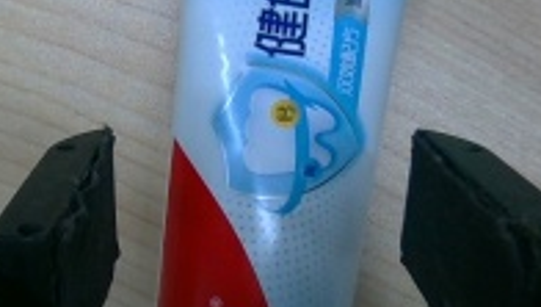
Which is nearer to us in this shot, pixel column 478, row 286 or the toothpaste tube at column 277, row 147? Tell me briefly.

Looks like pixel column 478, row 286.

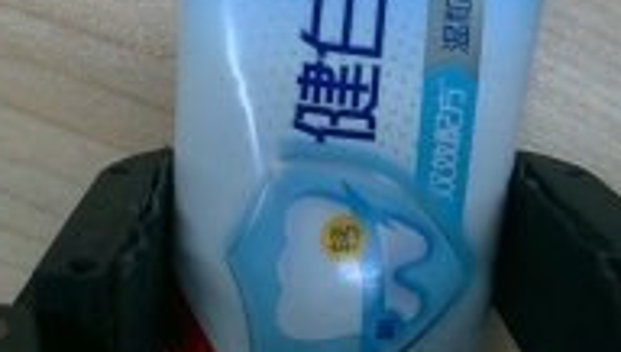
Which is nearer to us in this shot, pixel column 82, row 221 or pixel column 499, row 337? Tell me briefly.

Looks like pixel column 82, row 221.

